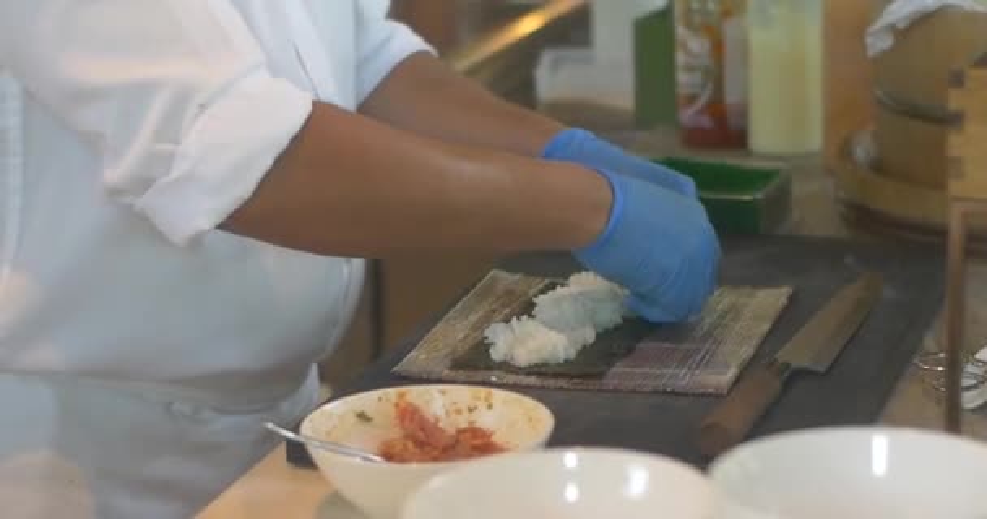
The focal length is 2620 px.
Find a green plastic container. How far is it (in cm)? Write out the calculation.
Position in the image: (739, 193)
Edges: (655, 161), (789, 214)
Size in pixels = sqrt((789 - 655)**2 + (214 - 161)**2) = 144 px
Physical size ~ 12.7 cm
Distance from the camera = focal length * physical size / size in pixels = 2620 * 12.7 / 144 = 231.1 cm
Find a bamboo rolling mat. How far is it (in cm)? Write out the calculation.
Position in the image: (627, 370)
Edges: (393, 370), (767, 334)
Size in pixels = sqrt((767 - 393)**2 + (370 - 334)**2) = 376 px
Physical size ~ 27.9 cm
Distance from the camera = focal length * physical size / size in pixels = 2620 * 27.9 / 376 = 194.4 cm
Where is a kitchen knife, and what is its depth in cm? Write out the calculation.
Position in the image: (789, 362)
Edges: (700, 450), (880, 279)
Size in pixels = sqrt((880 - 700)**2 + (450 - 279)**2) = 248 px
Physical size ~ 17.8 cm
Distance from the camera = focal length * physical size / size in pixels = 2620 * 17.8 / 248 = 188.0 cm
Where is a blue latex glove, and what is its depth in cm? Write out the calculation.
Position in the image: (614, 161)
Edges: (549, 141), (695, 187)
Size in pixels = sqrt((695 - 549)**2 + (187 - 141)**2) = 153 px
Physical size ~ 12.6 cm
Distance from the camera = focal length * physical size / size in pixels = 2620 * 12.6 / 153 = 215.8 cm
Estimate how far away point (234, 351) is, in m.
2.03
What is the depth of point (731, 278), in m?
2.14
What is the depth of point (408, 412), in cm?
172.4
